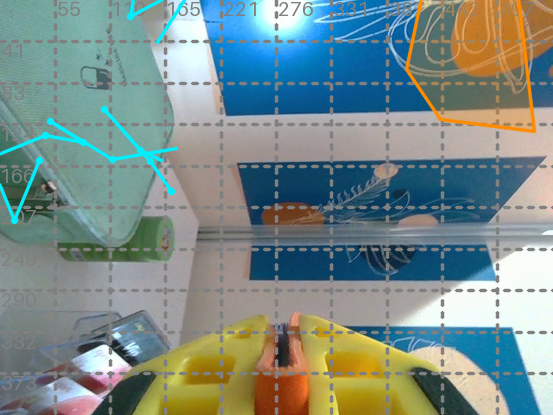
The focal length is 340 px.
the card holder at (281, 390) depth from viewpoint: 5.3 centimeters
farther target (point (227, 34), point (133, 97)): Point (227, 34)
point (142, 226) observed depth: 35.0 centimeters
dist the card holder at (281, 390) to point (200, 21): 50.1 centimeters
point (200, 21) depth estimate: 45.6 centimeters
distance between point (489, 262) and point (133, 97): 90.4 centimeters
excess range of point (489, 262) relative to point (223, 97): 30.4 centimeters
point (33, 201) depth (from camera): 23.4 centimeters
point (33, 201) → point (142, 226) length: 12.2 centimeters
